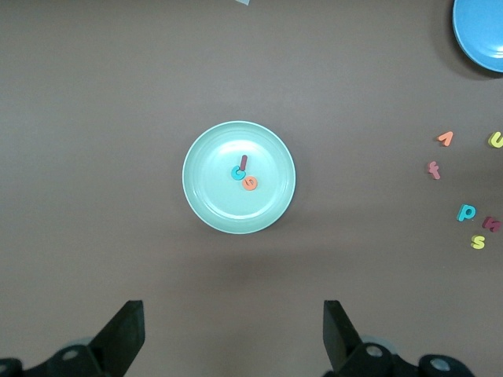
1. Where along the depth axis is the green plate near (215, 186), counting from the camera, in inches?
21.5 in.
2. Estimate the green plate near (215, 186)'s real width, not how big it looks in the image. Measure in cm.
19.6 cm.
